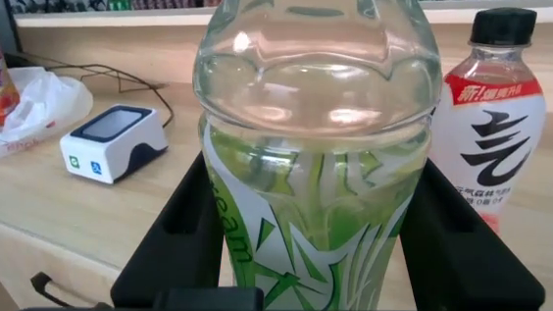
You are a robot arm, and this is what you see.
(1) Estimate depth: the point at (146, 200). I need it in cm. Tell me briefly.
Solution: Approximately 41.5 cm.
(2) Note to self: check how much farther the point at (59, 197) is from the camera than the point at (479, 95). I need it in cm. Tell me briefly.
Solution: It's 27.7 cm farther away.
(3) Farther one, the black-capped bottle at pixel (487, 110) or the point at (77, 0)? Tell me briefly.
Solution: the point at (77, 0)
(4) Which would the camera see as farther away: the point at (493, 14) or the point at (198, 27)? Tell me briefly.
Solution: I'd go with the point at (198, 27).
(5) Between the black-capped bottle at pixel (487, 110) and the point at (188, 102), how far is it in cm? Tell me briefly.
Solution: Somewhere around 62.3 cm.
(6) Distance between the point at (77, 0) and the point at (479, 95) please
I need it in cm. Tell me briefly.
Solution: Straight line: 457.6 cm.
